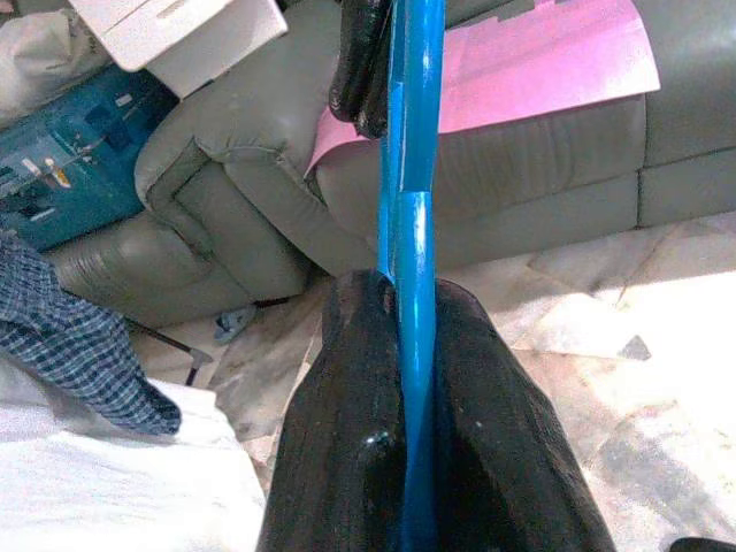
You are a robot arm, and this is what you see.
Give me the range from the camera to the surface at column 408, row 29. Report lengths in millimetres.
72 millimetres

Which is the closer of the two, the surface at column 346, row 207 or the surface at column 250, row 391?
The surface at column 346, row 207

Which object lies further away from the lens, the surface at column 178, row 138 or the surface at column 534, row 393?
The surface at column 178, row 138

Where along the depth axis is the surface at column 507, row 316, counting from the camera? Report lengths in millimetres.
960 millimetres

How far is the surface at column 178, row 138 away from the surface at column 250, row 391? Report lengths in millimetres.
584 millimetres

